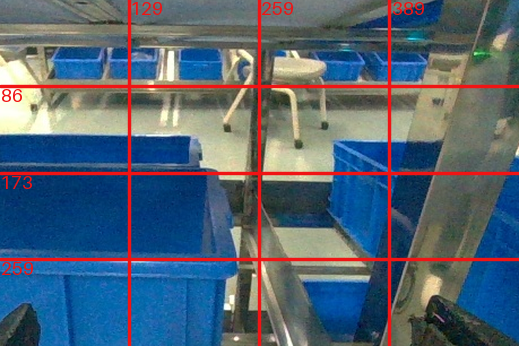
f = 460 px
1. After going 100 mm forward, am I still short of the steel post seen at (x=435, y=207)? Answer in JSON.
{"value": true}
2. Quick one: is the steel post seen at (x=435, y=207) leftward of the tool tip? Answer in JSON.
{"value": false}
